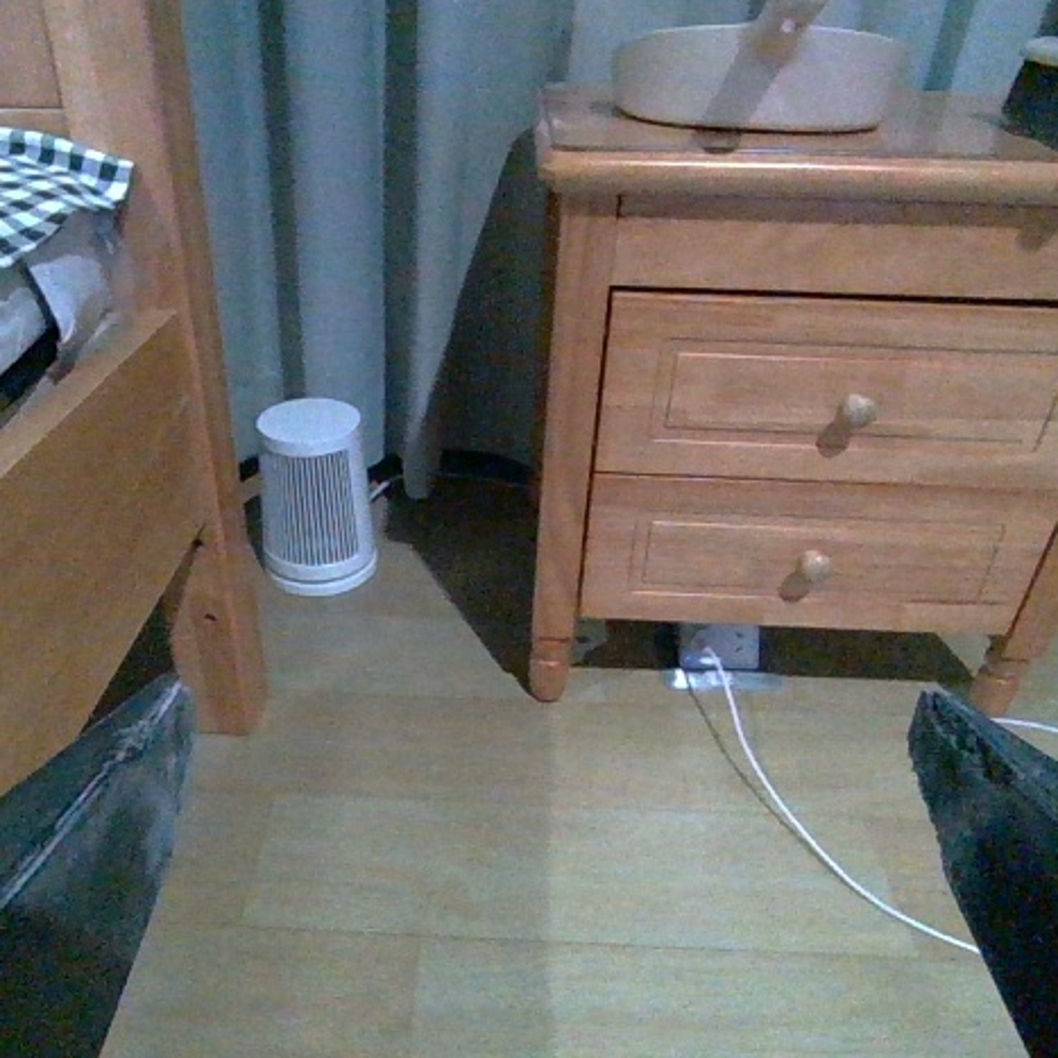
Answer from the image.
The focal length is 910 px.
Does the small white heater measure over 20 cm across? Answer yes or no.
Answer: no
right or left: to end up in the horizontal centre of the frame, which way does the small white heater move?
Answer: right
